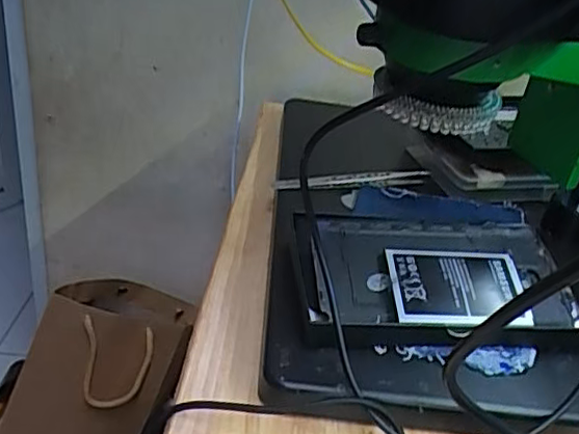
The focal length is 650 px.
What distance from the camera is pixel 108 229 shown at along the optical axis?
0.928m

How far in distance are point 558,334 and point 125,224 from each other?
2.260ft

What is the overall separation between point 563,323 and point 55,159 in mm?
767

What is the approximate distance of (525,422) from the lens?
0.325 m

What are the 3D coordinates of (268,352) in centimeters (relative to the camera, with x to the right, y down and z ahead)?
(-1.1, 7.3, 35.0)

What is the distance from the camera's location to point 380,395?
0.327 m

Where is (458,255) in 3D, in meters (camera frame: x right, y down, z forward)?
(0.101, 0.023, 0.384)

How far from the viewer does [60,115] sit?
881 millimetres

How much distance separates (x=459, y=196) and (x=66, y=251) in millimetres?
639

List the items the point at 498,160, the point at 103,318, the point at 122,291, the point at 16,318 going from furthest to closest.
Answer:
the point at 16,318, the point at 122,291, the point at 103,318, the point at 498,160

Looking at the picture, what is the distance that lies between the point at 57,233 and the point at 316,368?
2.211 ft

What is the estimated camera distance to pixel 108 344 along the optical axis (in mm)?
788

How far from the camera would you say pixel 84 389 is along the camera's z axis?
81.3 cm

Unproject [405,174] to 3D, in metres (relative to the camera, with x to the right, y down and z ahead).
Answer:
(0.092, -0.033, 0.510)

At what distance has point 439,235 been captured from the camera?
0.394m

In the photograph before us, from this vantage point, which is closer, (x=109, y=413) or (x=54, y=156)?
(x=109, y=413)

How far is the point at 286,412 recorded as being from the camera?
331 mm

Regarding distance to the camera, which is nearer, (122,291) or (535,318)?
(535,318)

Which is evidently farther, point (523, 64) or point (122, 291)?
point (122, 291)

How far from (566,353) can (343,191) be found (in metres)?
0.193

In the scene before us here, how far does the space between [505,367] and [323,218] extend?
13.8 cm

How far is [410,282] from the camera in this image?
1.197ft

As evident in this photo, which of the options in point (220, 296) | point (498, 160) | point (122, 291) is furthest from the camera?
point (122, 291)
